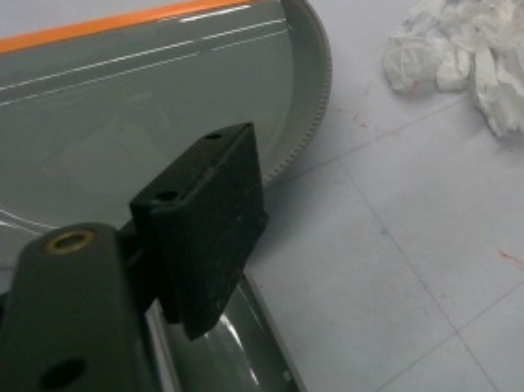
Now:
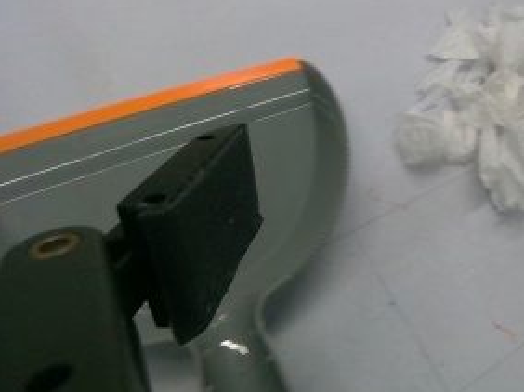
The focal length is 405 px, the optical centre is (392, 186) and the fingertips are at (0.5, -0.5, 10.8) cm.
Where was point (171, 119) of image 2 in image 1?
[126, 46]
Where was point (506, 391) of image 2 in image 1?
[517, 322]
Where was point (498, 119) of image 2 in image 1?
[494, 41]
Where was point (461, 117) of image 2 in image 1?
[453, 42]
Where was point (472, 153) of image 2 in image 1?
[467, 78]
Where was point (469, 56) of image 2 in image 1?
out of view
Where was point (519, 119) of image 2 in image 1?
[516, 39]
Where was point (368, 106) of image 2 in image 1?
[351, 36]
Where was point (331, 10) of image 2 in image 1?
out of view
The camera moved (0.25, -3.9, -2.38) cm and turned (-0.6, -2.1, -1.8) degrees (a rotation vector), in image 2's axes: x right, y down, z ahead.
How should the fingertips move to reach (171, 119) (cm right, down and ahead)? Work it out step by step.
Same point in image 1: (126, 46)
Lens distortion: small
With the camera's turn undone = (126, 46) rotated by (0.6, 2.1, 1.8) degrees = (150, 37)
Parallax in y = 37 - 119 = -82 px
Pixels from centre = 37 - 186 = -149 px
Depth = (focal length · move down - pixels from centre · move ahead) / parallax = (405 · (-3.9) - (-149) · (-2.38)) / (-82) = (-1579.5 - 354.62) / (-82) = -1934.12 / (-82) = 23.6 cm
Right of the camera = (x - centre x) · depth / focal length = (171 - 392) · 23.6 / 405 = -12.9 cm
Down from the camera = (y - centre y) · depth / focal length = (119 - 186) · 23.6 / 405 = -3.9 cm
Offset = (right, down, depth) - fingertips = (-12.9, -3.9, 23.6) - (0.5, -0.5, 10.8) = (-13.4, -3.4, 12.8) cm
Between the fingers? no
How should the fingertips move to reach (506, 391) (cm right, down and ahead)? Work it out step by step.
Same point in image 1: (517, 322)
Lens distortion: small
With the camera's turn undone = (517, 322) rotated by (0.6, 2.1, 1.8) degrees = (529, 323)
Parallax in y = 323 - 391 = -68 px
Pixels from centre = 323 - 186 = 137 px
Depth = (focal length · move down - pixels from centre · move ahead) / parallax = (405 · (-3.9) - 137 · (-2.38)) / (-68) = (-1579.5 - (-326.06)) / (-68) = -1253.44 / (-68) = 18.4 cm
Right of the camera = (x - centre x) · depth / focal length = (506 - 392) · 18.4 / 405 = 5.2 cm
Down from the camera = (y - centre y) · depth / focal length = (391 - 186) · 18.4 / 405 = 9.3 cm
Offset = (right, down, depth) - fingertips = (5.2, 9.3, 18.4) - (0.5, -0.5, 10.8) = (4.7, 9.8, 7.6) cm
Between the fingers? no
